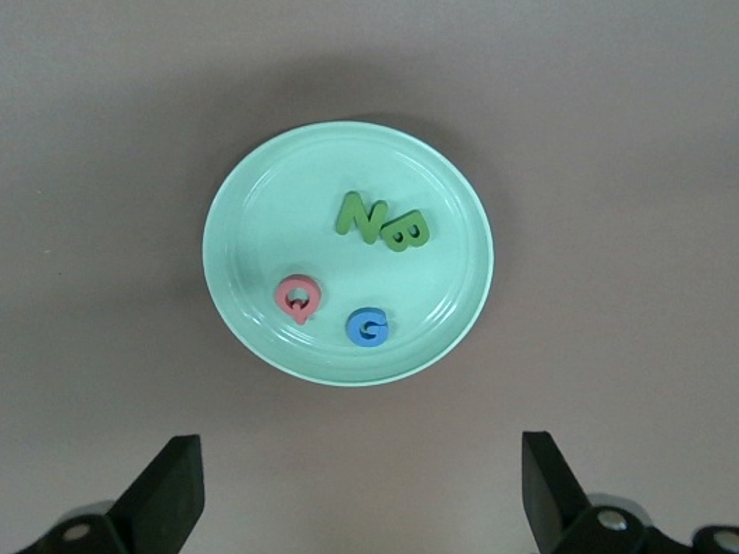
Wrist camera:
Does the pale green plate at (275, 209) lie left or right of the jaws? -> left
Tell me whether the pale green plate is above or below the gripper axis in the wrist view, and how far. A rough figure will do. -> up by 6 cm
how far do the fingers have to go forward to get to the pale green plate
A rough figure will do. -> 22 cm
